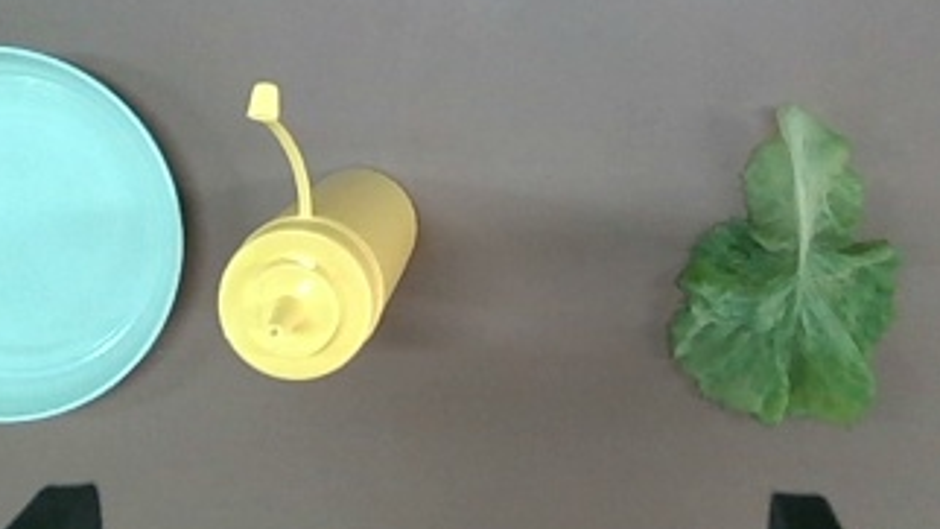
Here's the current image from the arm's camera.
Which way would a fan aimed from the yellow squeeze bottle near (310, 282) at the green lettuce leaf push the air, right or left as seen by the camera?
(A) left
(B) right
B
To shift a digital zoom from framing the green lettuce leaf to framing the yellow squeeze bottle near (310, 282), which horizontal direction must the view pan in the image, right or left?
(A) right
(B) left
B
